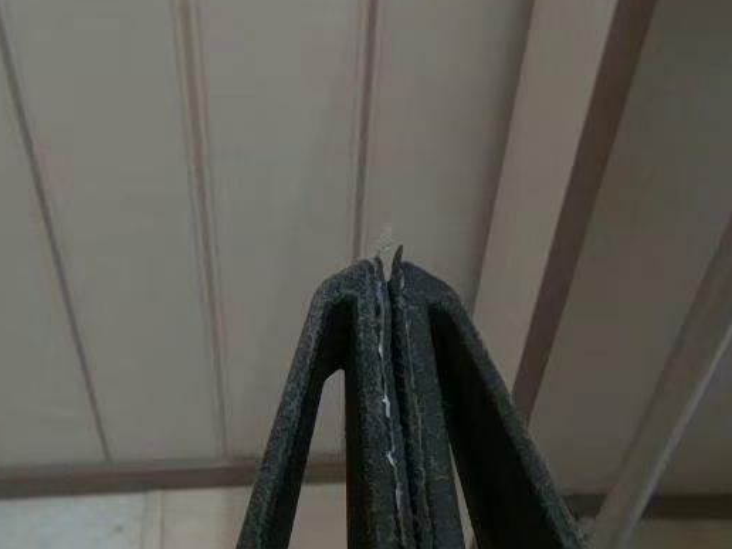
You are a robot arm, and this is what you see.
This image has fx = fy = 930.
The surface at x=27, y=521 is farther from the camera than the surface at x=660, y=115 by 10.5 inches.
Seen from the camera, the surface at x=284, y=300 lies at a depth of 31.3 inches.
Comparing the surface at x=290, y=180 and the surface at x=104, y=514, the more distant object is the surface at x=104, y=514.
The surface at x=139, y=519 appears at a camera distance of 36.2 inches.
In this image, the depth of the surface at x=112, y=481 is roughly 37.0 inches.
